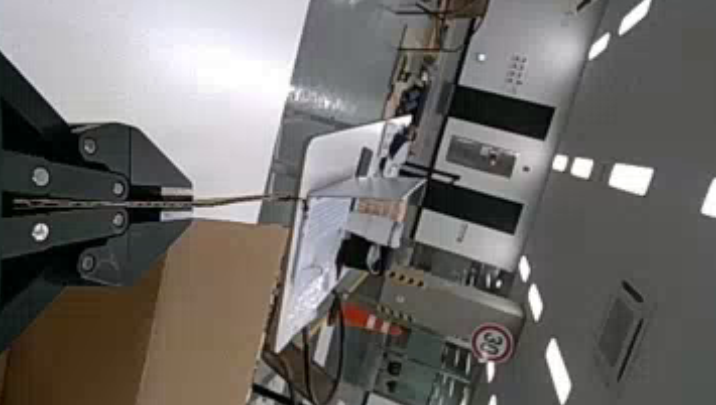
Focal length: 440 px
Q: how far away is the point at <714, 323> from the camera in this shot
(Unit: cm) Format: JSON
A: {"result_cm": 259.4}
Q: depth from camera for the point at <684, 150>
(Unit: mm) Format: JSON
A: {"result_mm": 3707}
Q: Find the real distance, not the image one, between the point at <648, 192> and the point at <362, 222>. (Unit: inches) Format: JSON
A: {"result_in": 153.7}
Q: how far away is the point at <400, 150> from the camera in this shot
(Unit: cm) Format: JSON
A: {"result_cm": 180.1}
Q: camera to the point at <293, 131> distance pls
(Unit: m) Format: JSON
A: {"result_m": 2.583}
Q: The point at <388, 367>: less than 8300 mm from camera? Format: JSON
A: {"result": false}
